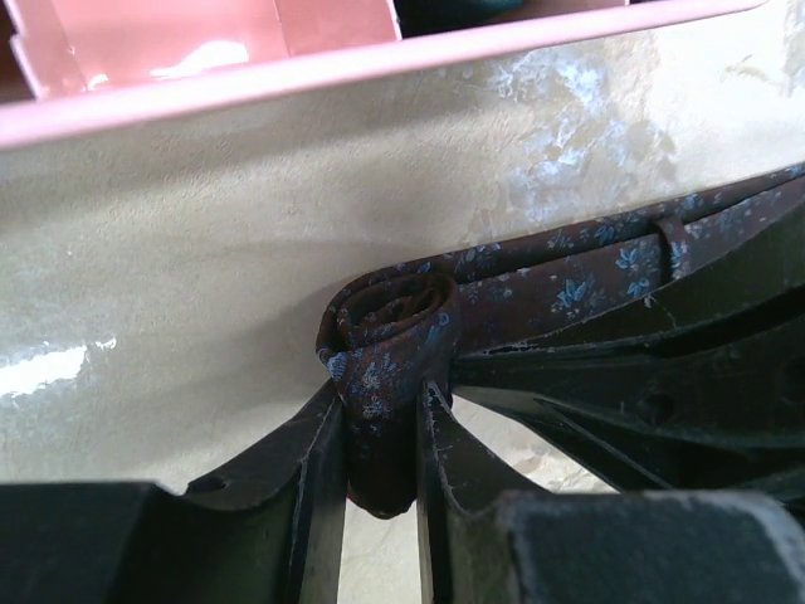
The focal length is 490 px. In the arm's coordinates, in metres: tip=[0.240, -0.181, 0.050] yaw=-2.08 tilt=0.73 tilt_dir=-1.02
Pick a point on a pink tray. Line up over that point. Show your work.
Pink tray: at (29, 122)
Where the gripper would land: (342, 347)
Gap right in the image ≈ -0.069 m
Gap up in the image ≈ 0.067 m
Image right, in the arm's axes = (cos(yaw), sin(yaw)) = (cos(-2.08), sin(-2.08)) = (-0.487, -0.873)
Image up, in the arm's axes = (-sin(yaw), cos(yaw)) = (0.873, -0.487)
Move = gap right × image right + gap up × image up = -0.069 × (-0.487, -0.873) + 0.067 × (0.873, -0.487) = (0.092, 0.028) m
Goal = tip + move = (0.240, -0.181) + (0.092, 0.028) = (0.332, -0.153) m
Distance to move = √(0.092² + 0.028²) = 0.096 m
Lined up before the move (within 0.02 m)? 0.096 ≥ 0.02, so no
